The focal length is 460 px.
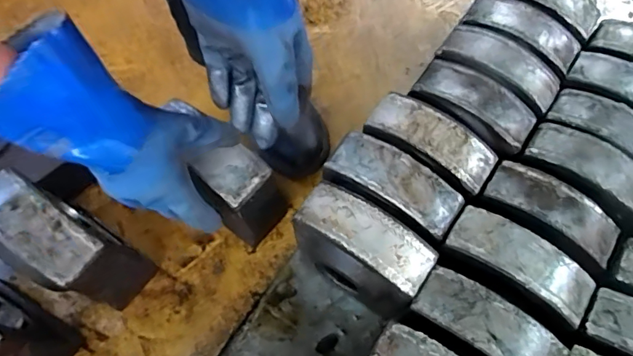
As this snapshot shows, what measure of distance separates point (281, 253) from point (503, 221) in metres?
0.318

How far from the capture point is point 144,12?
85.9 cm

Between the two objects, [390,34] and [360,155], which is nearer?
[360,155]

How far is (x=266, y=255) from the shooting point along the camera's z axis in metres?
0.664

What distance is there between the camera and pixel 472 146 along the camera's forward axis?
535 mm

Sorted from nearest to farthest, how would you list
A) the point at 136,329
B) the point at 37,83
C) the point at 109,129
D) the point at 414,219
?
the point at 37,83
the point at 109,129
the point at 414,219
the point at 136,329

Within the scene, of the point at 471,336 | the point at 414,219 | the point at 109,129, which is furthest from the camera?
the point at 414,219

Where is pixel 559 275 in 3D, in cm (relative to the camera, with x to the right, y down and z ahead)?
(26.0, 10.5, 46.4)

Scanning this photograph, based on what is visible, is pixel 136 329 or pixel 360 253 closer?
pixel 360 253

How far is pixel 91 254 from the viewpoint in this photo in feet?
1.645

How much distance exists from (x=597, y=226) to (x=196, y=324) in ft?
1.712

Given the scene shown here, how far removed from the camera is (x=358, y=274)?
0.486 metres

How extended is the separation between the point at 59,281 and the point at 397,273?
35.1 cm

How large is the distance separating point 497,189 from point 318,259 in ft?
0.742

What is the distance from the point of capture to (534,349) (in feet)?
1.428

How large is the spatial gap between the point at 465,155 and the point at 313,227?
0.660 ft

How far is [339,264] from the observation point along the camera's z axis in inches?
19.37

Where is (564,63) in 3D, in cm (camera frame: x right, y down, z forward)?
(34.6, -16.0, 61.6)

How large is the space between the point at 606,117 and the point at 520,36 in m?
0.156

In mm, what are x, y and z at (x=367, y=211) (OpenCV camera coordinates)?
(57, 37, 495)

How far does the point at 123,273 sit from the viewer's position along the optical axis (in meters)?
0.575

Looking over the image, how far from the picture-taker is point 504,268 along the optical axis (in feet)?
1.514

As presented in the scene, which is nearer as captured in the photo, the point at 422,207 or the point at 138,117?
the point at 138,117
